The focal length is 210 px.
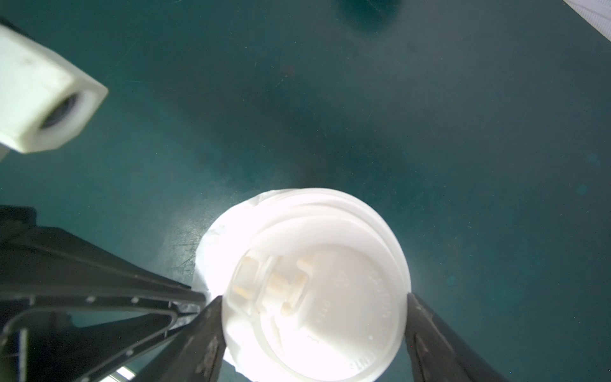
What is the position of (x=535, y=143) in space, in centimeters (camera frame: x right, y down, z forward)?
(32.1, -6.0, 30.1)

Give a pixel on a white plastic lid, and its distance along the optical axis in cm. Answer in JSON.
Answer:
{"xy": [317, 297], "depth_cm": 8.9}

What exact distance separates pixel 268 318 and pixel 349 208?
5.4 centimetres

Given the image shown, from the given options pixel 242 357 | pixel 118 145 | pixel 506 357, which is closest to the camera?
pixel 242 357

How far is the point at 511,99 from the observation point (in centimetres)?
29.9

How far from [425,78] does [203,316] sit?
0.347 metres

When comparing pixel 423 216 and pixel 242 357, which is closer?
pixel 242 357

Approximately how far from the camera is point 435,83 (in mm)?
295

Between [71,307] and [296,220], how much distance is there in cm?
8.9

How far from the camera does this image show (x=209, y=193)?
28.6 cm

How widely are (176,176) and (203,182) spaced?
0.119 feet

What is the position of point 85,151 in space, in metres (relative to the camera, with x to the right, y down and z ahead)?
(-0.292, -0.046, 0.280)

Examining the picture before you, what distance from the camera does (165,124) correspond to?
0.283 meters

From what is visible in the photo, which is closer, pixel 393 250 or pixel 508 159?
pixel 393 250

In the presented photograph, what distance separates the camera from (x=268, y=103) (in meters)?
0.288

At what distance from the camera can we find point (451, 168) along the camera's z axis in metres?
0.297

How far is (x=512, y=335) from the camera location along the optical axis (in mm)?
304

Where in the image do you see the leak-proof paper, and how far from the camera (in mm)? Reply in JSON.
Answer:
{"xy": [214, 251], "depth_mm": 115}

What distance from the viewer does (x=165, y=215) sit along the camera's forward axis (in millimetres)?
285
